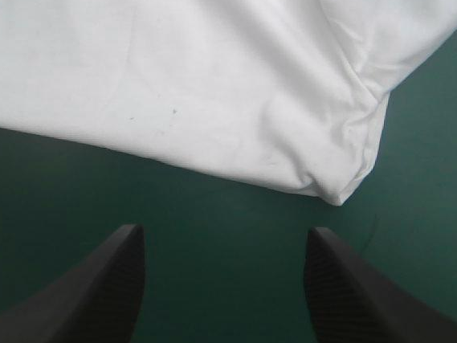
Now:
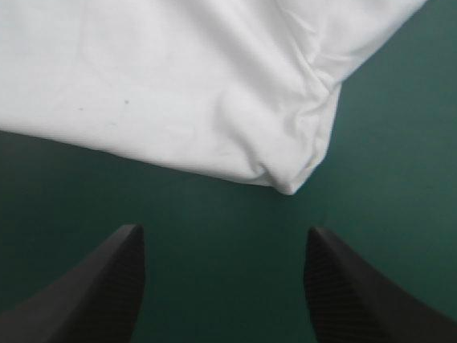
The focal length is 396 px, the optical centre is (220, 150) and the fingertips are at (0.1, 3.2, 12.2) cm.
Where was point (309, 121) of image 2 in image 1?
[357, 131]
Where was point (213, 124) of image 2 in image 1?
[259, 133]
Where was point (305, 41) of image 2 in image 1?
[352, 50]
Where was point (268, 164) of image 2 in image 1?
[316, 174]
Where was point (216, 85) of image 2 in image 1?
[262, 95]
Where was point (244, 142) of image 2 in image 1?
[291, 152]
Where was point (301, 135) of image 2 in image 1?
[349, 145]
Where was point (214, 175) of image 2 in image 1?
[261, 184]
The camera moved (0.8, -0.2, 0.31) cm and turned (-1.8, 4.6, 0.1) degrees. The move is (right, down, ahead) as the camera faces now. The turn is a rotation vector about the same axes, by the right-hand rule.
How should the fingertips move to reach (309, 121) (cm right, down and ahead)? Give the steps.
Match in image 1: (357, 131)
Lens distortion: small
Corrected for the turn = (357, 131) rotated by (1.8, -4.6, -0.1) degrees = (322, 119)
Disparity in x = 322 - 309 = 13 px
Pixels from centre = 322 - 220 = 102 px
Depth = (focal length × move right - pixels from centre × move ahead) / disparity = (396 × 0.8 - 102 × 0.31) / 13 = (316.8 - 31.62) / 13 = 285.18 / 13 = 21.9 cm
Right of the camera = (x - centre x) × depth / focal length = (309 - 220) × 21.9 / 396 = 4.9 cm
Down from the camera = (y - centre y) × depth / focal length = (121 - 150) × 21.9 / 396 = -1.6 cm
Offset = (right, down, depth) - fingertips = (4.9, -1.6, 21.9) - (0.1, 3.2, 12.2) = (4.8, -4.8, 9.7) cm
Between the fingers? no
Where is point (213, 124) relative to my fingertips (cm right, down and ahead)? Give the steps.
Match in image 1: (259, 133)
Lens distortion: small
Corrected for the turn = (259, 133) rotated by (1.8, -4.6, -0.1) degrees = (227, 121)
Disparity in x = 227 - 213 = 14 px
Pixels from centre = 227 - 220 = 7 px
Depth = (focal length × move right - pixels from centre × move ahead) / disparity = (396 × 0.8 - 7 × 0.31) / 14 = (316.8 - 2.17) / 14 = 314.63 / 14 = 22.5 cm
Right of the camera = (x - centre x) × depth / focal length = (213 - 220) × 22.5 / 396 = -0.4 cm
Down from the camera = (y - centre y) × depth / focal length = (124 - 150) × 22.5 / 396 = -1.5 cm
Offset = (right, down, depth) - fingertips = (-0.4, -1.5, 22.5) - (0.1, 3.2, 12.2) = (-0.5, -4.7, 10.3) cm
Between the fingers? no
